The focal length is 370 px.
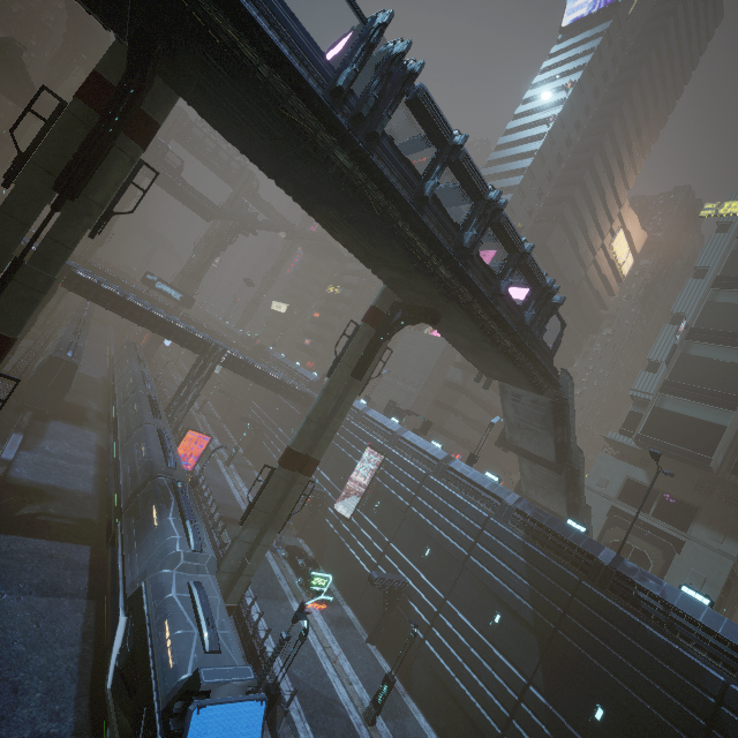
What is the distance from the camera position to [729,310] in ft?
115

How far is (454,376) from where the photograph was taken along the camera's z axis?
165 feet

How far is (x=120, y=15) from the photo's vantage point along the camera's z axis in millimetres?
10266

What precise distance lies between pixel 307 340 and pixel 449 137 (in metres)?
62.7

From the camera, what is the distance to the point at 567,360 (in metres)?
64.2

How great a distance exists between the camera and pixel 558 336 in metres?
21.4

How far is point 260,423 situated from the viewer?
49.3 metres

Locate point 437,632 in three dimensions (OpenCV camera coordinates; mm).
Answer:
(4367, 16769, 23484)

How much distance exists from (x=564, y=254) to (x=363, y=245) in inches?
1889

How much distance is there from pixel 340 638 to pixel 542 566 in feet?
45.8

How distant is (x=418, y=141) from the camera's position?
50.3 ft

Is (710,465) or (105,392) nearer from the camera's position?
(710,465)

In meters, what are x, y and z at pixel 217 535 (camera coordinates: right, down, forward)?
(-10.72, 11.78, 26.08)

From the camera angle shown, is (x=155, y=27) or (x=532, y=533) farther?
(x=532, y=533)

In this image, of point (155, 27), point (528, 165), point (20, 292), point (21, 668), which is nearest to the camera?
point (155, 27)

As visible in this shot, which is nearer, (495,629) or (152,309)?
(495,629)

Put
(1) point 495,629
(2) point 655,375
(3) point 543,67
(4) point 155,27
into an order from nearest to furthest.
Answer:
(4) point 155,27, (1) point 495,629, (2) point 655,375, (3) point 543,67

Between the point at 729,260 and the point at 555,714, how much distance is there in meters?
43.2

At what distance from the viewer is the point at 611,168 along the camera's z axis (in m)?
54.4

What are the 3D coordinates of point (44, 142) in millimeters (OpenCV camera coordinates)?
(-10405, -7263, 11828)

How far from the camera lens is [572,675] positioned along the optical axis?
1844cm

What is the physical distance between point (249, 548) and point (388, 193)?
63.2ft

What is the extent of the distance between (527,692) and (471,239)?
2276cm
